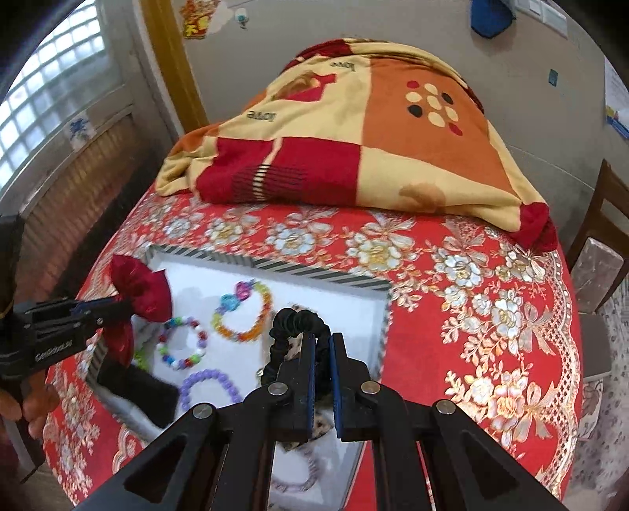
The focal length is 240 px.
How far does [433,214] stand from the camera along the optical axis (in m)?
0.311

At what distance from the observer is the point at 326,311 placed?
0.248 meters

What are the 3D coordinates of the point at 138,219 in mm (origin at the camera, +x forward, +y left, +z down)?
(401, 375, -124)

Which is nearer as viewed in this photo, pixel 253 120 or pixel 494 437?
pixel 494 437

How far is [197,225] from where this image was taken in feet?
1.162

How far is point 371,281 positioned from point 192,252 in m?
0.220

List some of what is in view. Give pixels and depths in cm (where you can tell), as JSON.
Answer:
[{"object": "red flowered cloth", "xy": [471, 295], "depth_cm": 23.9}, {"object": "black ruffled hair tie", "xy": [297, 320]}]

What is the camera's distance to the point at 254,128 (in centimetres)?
35.9

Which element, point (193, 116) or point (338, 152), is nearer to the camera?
point (338, 152)

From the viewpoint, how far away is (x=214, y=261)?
0.281 metres

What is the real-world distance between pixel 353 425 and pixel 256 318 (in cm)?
20.0

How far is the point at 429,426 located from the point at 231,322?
0.754ft

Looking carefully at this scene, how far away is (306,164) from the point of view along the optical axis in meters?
0.312

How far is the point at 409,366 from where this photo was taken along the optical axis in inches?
8.25

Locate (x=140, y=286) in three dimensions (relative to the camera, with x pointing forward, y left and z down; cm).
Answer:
(17.6, 15.8, 0.7)

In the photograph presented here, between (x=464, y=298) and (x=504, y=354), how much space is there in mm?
84

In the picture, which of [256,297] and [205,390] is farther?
[256,297]

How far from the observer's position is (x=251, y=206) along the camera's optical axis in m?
0.359
